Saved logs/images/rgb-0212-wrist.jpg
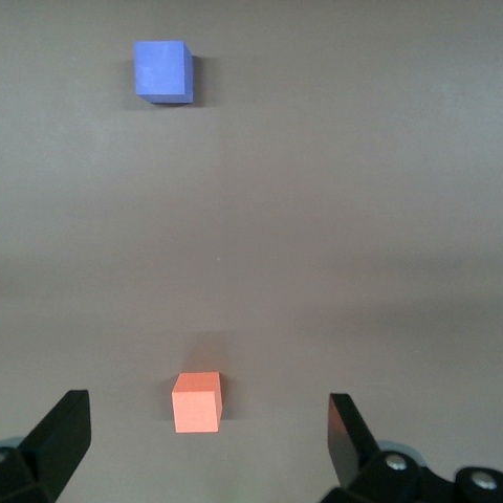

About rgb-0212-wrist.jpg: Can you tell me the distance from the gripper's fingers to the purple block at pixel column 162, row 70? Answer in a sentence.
Distance from the claw tips to the purple block at pixel column 162, row 70 is estimated at 0.427 m.
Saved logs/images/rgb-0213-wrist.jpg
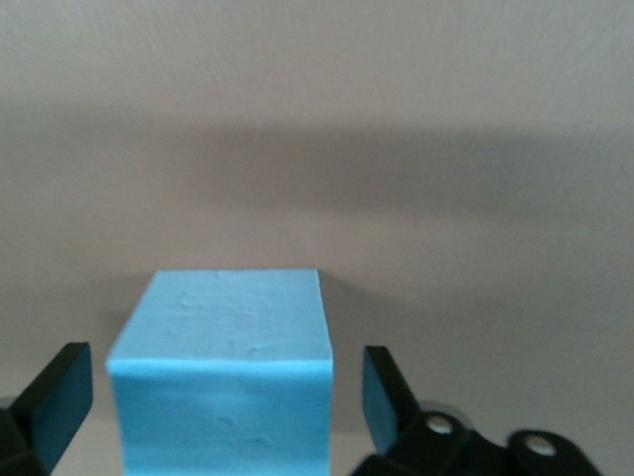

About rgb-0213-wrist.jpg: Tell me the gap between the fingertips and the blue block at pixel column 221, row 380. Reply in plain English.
Distance from the fingertips to the blue block at pixel column 221, row 380: 0.043 m.
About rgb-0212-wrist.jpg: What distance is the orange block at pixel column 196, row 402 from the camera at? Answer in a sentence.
From the look of it, the orange block at pixel column 196, row 402 is 0.566 m from the camera.
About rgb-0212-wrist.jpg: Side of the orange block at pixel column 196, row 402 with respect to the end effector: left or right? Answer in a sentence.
To center on the orange block at pixel column 196, row 402, the arm must translate left.
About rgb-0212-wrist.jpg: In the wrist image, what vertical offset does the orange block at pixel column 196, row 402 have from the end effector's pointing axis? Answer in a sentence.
In the tool frame, the up-or-down offset from the tool line to the orange block at pixel column 196, row 402 is 0.195 m down.
